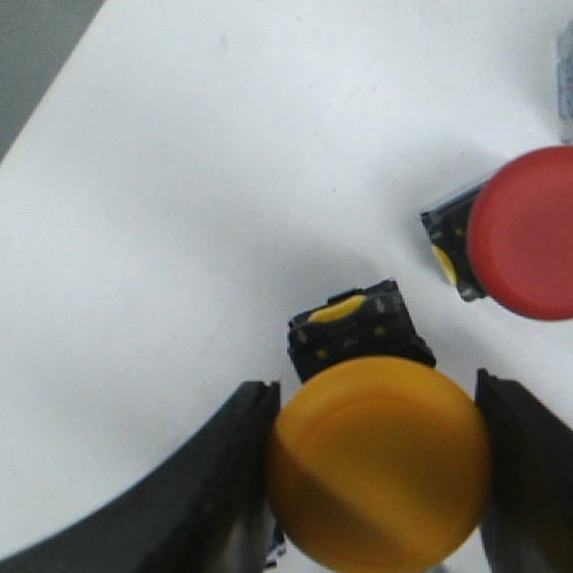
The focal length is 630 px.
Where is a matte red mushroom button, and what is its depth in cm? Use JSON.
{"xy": [554, 231], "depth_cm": 13.3}
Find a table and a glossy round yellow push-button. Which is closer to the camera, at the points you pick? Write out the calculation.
Table: at (222, 192), depth ≈ 20.2 cm
Glossy round yellow push-button: at (377, 481), depth ≈ 10.6 cm
Depths: 10.6 < 20.2
Closer: glossy round yellow push-button
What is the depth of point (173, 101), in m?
0.20
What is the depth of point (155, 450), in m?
0.21
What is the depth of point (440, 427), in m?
0.11
